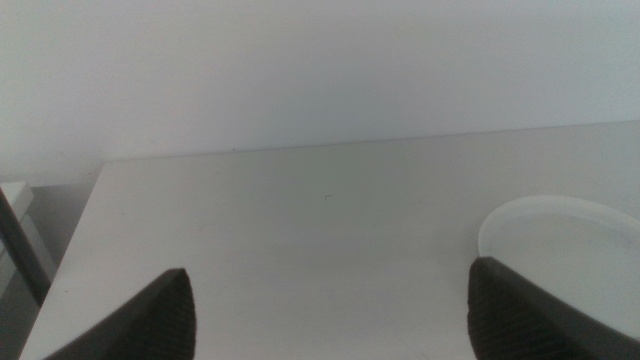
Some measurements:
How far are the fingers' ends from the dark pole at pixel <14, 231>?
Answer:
about 15.5 inches
